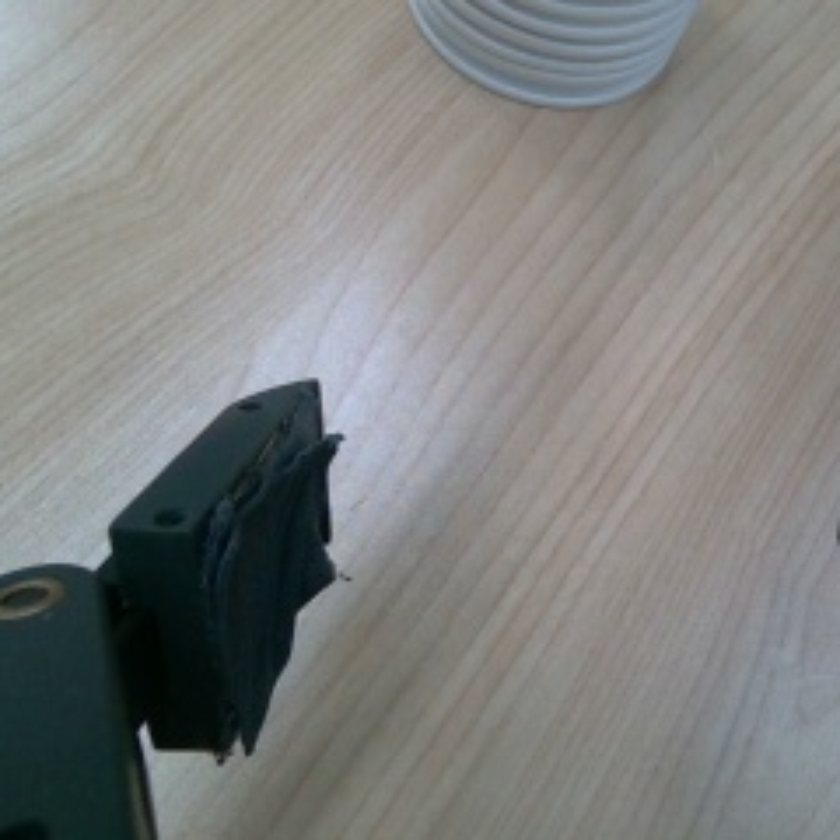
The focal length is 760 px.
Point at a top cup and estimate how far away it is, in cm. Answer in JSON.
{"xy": [565, 54], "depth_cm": 16.8}
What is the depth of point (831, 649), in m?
0.153
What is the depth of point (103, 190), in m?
0.157
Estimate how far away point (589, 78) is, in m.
0.176
